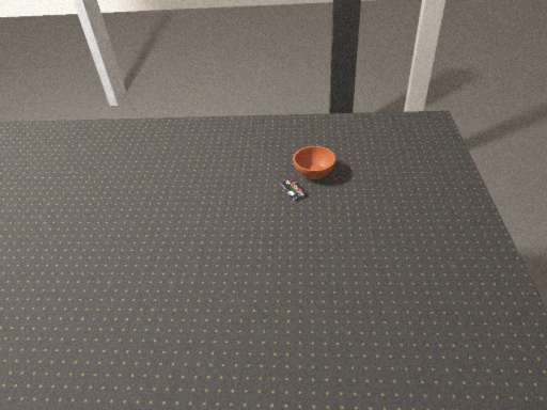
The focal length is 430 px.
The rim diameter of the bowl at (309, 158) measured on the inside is 4.1 in.
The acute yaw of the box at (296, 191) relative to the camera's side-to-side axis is 62°.
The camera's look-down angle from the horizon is 42°.
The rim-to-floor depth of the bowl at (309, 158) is 1.7 in.
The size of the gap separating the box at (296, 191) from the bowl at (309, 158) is 0.9 in.
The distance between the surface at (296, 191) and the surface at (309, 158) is 5.3 in.
